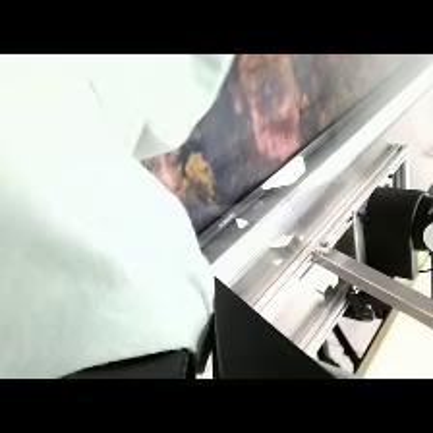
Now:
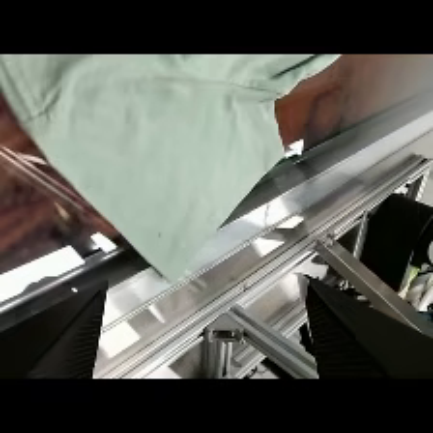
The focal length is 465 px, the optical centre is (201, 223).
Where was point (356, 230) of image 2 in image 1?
[351, 234]
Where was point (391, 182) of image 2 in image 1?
[374, 176]
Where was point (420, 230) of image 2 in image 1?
[412, 215]
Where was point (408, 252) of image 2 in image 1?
[407, 239]
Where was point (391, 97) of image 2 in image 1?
[347, 100]
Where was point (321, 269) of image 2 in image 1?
[328, 277]
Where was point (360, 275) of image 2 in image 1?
[359, 274]
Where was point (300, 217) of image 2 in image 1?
[290, 234]
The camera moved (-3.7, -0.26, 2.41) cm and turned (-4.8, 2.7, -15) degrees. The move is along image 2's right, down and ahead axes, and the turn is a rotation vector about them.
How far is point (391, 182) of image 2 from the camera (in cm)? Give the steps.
In image 1: (374, 176)
Lens distortion: small
Corrected for the turn = (374, 176) rotated by (4.8, -2.7, 15) degrees = (362, 181)
Disparity in x = 362 - 391 = -29 px
Pixels from centre = 362 - 201 = 161 px
Depth = (focal length × move right - pixels from centre × move ahead) / disparity = (465 × (-3.7) - 161 × 2.41) / (-29) = (-1720.5 - 388.01) / (-29) = -2108.51 / (-29) = 72.7 cm
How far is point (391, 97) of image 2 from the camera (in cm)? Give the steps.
In image 1: (347, 100)
Lens distortion: small
Corrected for the turn = (347, 100) rotated by (4.8, -2.7, 15) degrees = (358, 100)
Disparity in x = 358 - 391 = -33 px
Pixels from centre = 358 - 201 = 157 px
Depth = (focal length × move right - pixels from centre × move ahead) / disparity = (465 × (-3.7) - 157 × 2.41) / (-33) = (-1720.5 - 378.37) / (-33) = -2098.87 / (-33) = 63.6 cm
